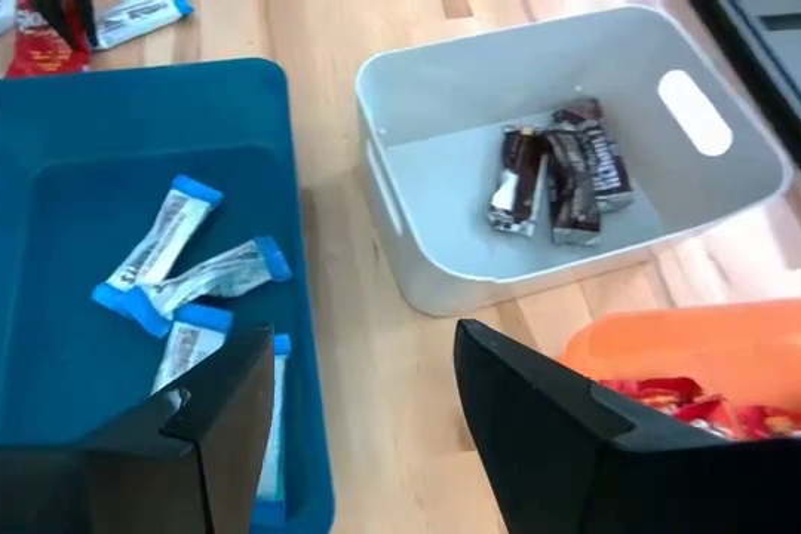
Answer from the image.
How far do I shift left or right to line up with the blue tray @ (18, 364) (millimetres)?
left: 185 mm
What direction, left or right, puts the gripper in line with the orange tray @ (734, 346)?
right
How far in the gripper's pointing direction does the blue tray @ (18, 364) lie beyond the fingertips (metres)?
roughly 0.134 m
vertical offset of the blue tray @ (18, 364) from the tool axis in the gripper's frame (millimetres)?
down: 91 mm
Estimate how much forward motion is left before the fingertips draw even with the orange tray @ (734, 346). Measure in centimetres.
roughly 14.4 cm
